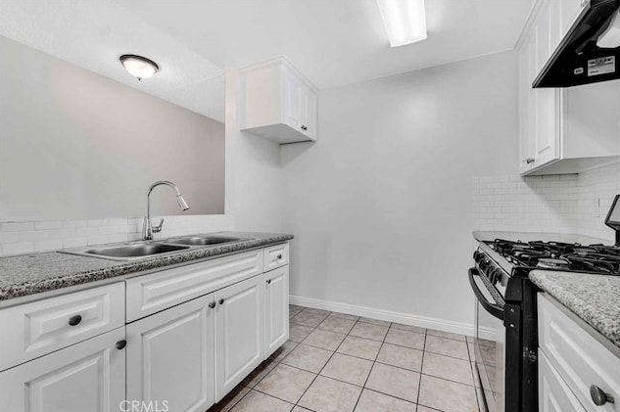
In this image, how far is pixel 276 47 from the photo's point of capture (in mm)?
2255

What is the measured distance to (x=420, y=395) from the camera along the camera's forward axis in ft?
5.32

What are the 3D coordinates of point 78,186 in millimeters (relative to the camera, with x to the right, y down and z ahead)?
(-1673, -141, 1981)

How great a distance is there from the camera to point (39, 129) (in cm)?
178

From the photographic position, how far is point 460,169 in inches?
94.7

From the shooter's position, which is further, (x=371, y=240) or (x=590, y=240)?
(x=371, y=240)

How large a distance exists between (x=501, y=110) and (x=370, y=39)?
123 cm

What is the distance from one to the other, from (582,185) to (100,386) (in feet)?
9.84

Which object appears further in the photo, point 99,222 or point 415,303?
point 415,303

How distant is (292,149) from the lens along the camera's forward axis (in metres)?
3.13

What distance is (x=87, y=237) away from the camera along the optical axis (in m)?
1.52

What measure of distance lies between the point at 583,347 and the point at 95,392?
4.74 feet

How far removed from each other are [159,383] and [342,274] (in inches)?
77.9

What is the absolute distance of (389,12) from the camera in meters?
1.79

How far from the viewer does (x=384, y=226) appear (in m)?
2.69

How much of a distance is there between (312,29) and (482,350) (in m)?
2.33

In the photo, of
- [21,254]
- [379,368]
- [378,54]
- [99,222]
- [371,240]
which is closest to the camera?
[21,254]

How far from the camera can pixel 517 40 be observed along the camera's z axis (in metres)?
2.12

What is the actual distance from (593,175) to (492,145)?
26.2 inches

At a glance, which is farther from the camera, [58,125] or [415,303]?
[415,303]

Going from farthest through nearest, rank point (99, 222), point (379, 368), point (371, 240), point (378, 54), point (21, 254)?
point (371, 240) > point (378, 54) > point (379, 368) > point (99, 222) > point (21, 254)

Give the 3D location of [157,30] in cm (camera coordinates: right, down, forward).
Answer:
(-113, -129, 202)

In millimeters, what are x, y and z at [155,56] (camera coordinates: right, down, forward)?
(-1279, -1238, 2267)
